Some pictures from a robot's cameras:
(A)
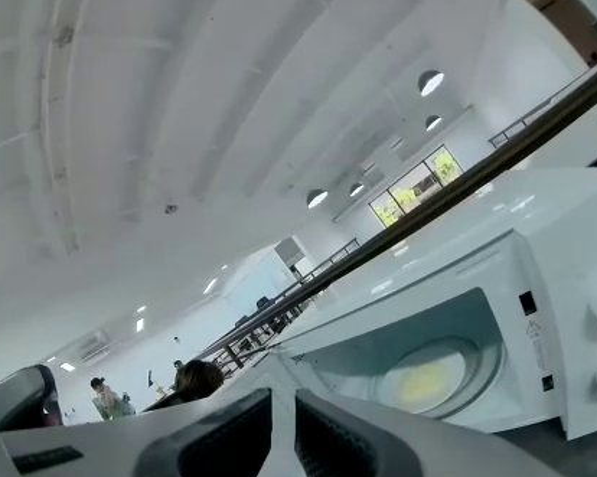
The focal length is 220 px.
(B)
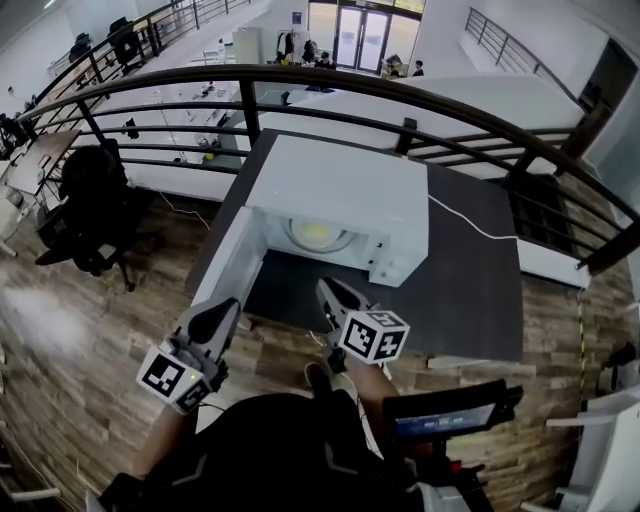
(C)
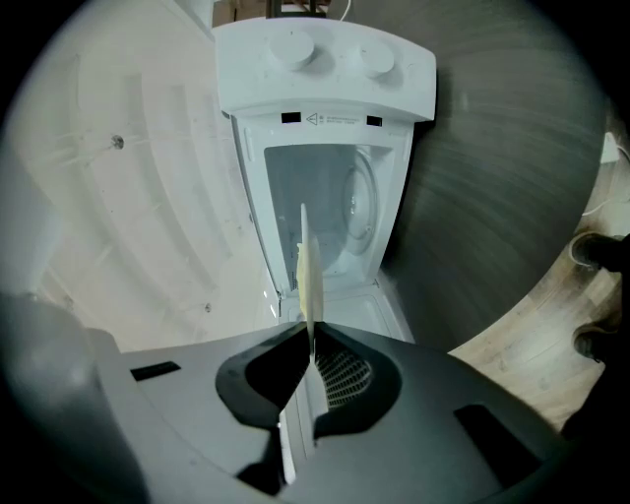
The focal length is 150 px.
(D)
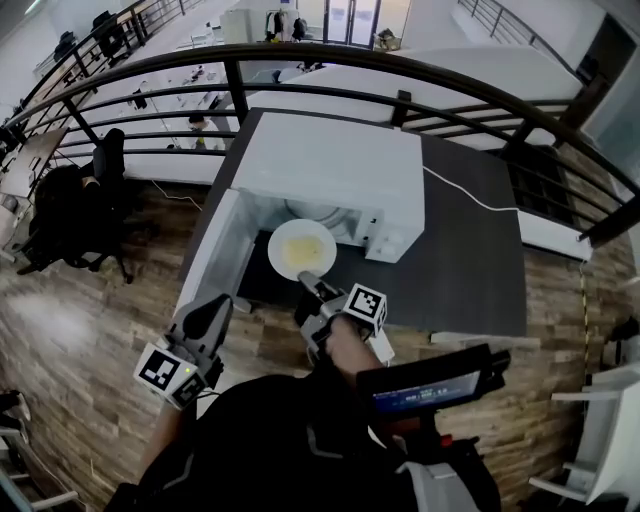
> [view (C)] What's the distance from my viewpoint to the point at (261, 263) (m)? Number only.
4.94
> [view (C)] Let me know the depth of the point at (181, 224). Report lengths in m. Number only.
2.91
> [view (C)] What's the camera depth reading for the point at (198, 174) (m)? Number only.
3.35
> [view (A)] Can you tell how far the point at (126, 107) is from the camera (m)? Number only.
2.06
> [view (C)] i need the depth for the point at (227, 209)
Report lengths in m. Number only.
4.96
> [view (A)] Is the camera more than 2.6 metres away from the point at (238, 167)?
yes
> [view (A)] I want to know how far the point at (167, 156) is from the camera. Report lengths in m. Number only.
3.15
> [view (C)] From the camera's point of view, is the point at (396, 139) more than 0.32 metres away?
no
